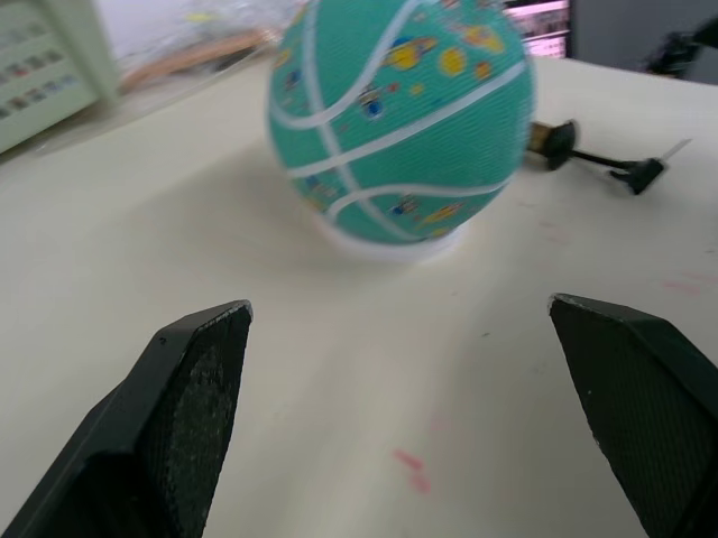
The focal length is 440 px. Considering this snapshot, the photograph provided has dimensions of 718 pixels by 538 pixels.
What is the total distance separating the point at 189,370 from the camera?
0.067 m

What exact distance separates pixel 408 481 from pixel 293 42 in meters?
0.221

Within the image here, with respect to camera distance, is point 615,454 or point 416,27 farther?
point 416,27

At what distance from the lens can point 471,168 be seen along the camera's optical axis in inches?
9.25

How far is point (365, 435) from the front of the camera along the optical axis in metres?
0.196

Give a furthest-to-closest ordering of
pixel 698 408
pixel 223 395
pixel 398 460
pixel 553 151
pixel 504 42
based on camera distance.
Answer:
pixel 553 151 > pixel 504 42 > pixel 398 460 > pixel 223 395 > pixel 698 408

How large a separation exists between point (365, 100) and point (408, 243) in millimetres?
108

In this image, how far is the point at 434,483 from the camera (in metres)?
0.178

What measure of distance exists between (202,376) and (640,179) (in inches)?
15.92

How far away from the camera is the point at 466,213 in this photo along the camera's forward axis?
0.267 m

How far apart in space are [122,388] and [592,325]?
0.265 feet

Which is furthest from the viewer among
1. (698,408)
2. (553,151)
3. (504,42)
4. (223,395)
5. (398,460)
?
(553,151)

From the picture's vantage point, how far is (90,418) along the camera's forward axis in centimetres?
5.9

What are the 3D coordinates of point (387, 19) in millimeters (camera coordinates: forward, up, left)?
(213, 120, -15)

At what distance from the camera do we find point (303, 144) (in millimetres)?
239

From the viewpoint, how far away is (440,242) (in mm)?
305

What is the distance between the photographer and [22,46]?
367 millimetres

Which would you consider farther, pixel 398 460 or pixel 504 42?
pixel 504 42

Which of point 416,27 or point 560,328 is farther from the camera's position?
point 416,27

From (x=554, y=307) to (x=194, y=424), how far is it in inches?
3.07

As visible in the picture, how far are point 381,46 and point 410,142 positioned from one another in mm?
47

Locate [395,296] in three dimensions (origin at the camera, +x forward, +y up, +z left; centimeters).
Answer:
(27.0, -1.9, -2.4)

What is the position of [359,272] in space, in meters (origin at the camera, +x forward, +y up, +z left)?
(0.284, -0.005, -0.002)
